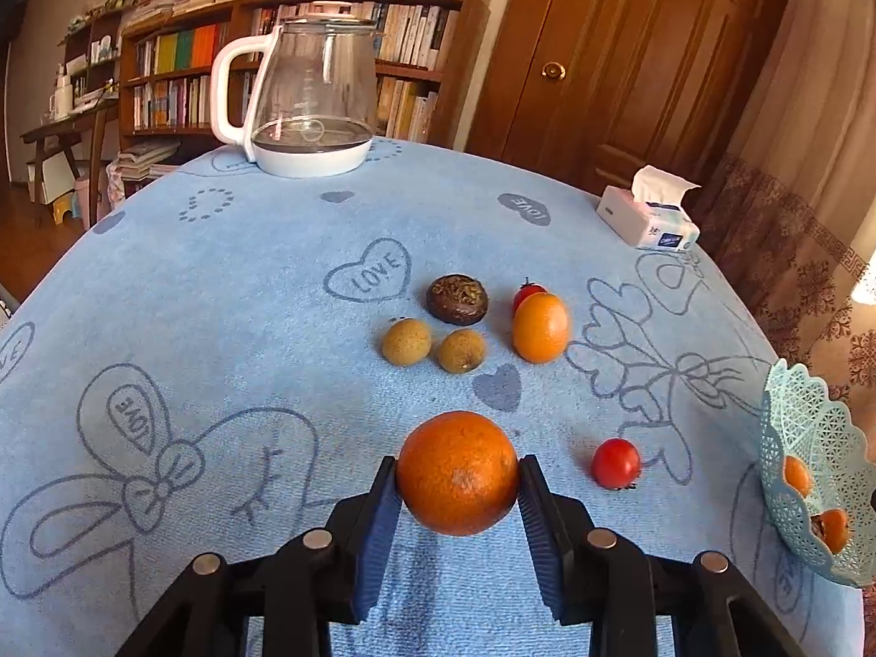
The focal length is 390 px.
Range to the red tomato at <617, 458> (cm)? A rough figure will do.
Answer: 19 cm
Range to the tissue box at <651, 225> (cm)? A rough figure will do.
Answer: 41 cm
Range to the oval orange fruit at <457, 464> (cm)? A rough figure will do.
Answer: 10 cm
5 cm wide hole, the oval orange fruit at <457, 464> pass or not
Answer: yes
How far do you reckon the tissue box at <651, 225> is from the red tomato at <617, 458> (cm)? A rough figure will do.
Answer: 35 cm
